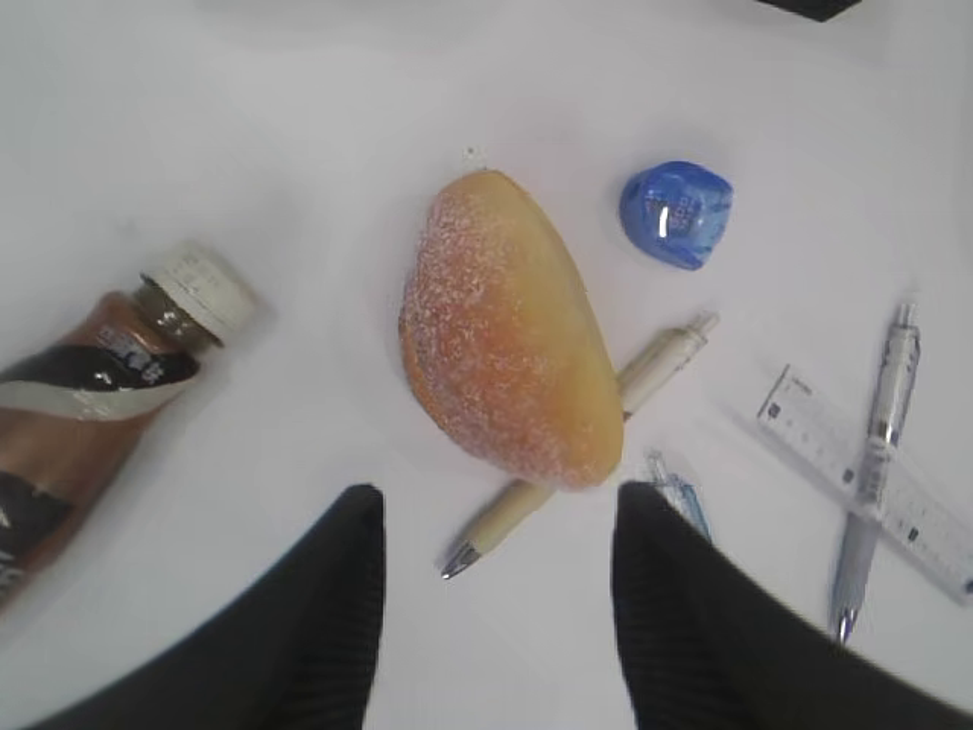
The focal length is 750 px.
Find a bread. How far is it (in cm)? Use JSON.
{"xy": [511, 327], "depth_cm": 22.0}
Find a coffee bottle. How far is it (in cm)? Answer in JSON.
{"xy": [91, 394], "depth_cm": 20.9}
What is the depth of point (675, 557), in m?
0.092
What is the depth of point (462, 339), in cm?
22.0
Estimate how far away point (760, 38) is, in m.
0.303
